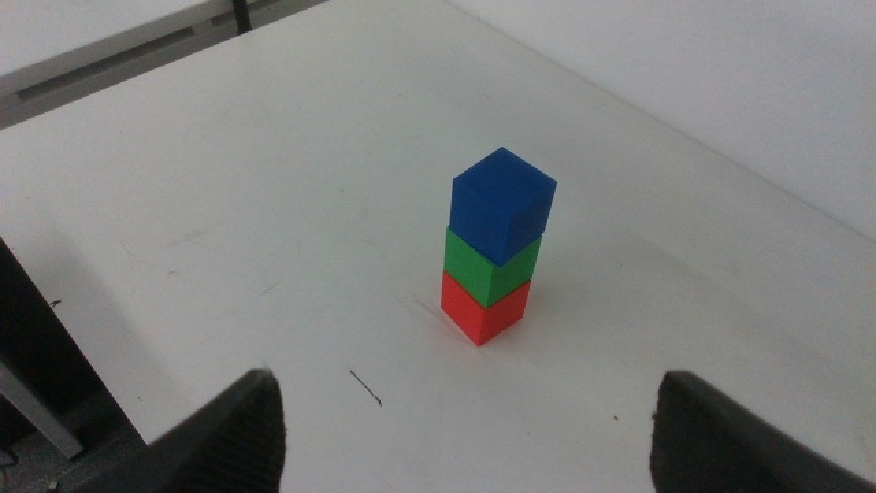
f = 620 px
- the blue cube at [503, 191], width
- 0.071 m.
